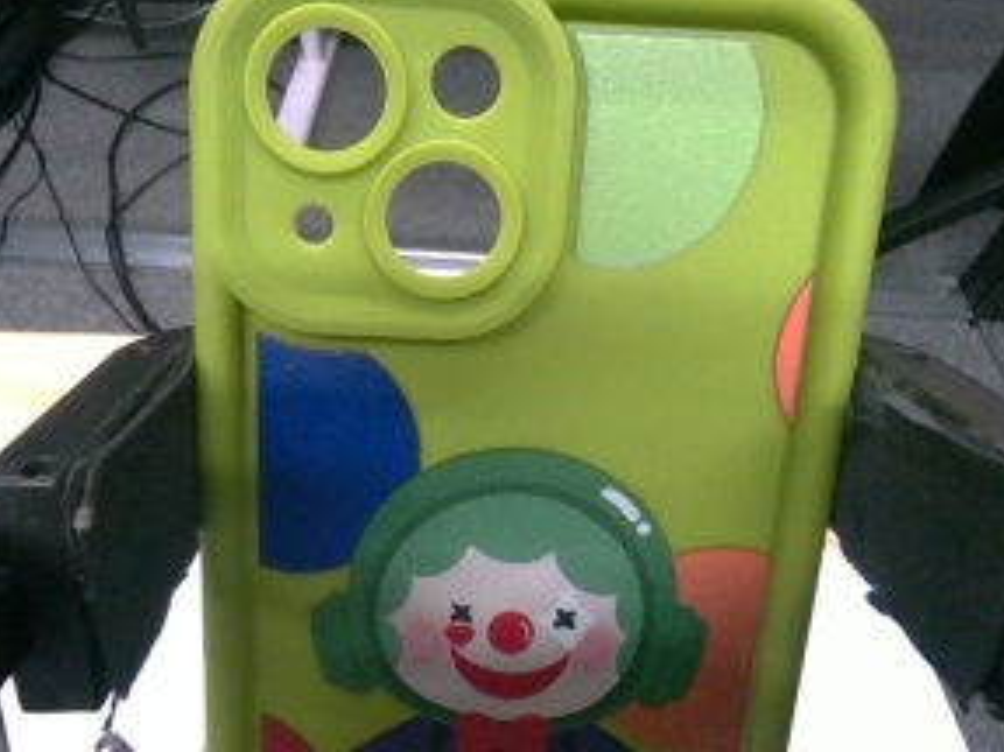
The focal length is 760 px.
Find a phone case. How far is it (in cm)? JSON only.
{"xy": [522, 424], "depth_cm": 8.4}
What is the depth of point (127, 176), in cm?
134.9
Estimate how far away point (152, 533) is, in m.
0.075
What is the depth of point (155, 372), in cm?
8.1
